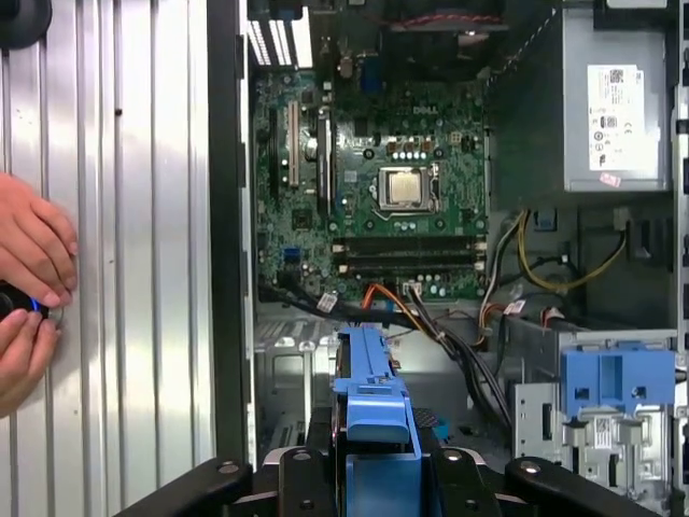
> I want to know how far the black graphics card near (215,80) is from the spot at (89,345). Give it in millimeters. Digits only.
Not visible.
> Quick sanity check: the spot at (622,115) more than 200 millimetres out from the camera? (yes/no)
Yes.
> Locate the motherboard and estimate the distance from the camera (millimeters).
(377,162), 454 millimetres
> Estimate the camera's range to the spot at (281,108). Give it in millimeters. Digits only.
450
